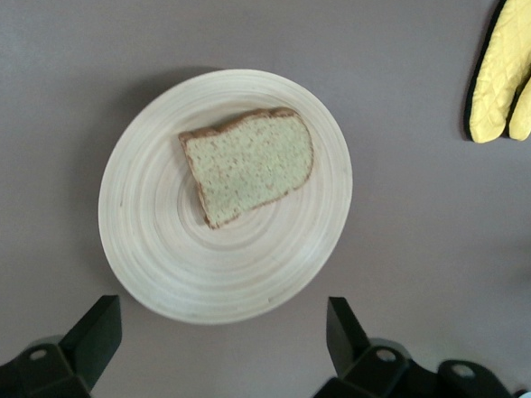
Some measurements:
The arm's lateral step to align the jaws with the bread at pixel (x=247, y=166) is 1.2 cm right.
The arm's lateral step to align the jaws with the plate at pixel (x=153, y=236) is 9.3 cm left.
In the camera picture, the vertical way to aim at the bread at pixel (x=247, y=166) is up.
